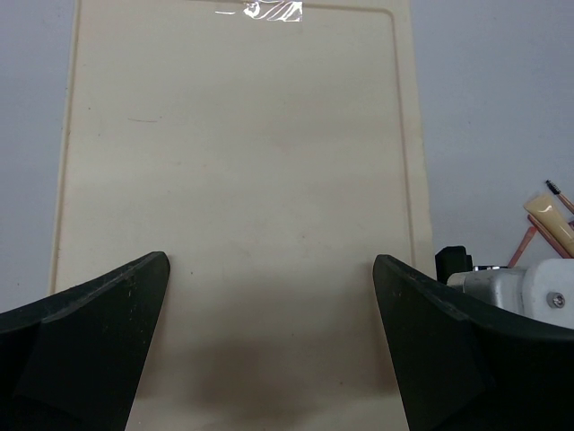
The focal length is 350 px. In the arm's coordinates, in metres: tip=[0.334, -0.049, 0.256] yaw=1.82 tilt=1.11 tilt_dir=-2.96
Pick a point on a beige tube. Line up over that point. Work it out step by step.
Beige tube: pixel (541, 206)
Going straight down, the gripper lands at: (268, 262)
Offset right in the image ≈ 0.359 m
Offset up in the image ≈ 0.096 m
Image right, in the arm's axes = (cos(yaw), sin(yaw)) = (cos(1.82), sin(1.82)) = (-0.247, 0.969)
Image up, in the arm's axes = (-sin(yaw), cos(yaw)) = (-0.969, -0.247)
Move = offset right × image right + offset up × image up = 0.359 × (-0.247, 0.969) + 0.096 × (-0.969, -0.247) = (-0.182, 0.324) m
New position = tip + move = (0.334, -0.049) + (-0.182, 0.324) = (0.152, 0.275) m
Length of the move = √((-0.182)² + 0.324²) = 0.372 m
Lined up before the move (within 0.02 m)? 0.372 ≥ 0.02, so no
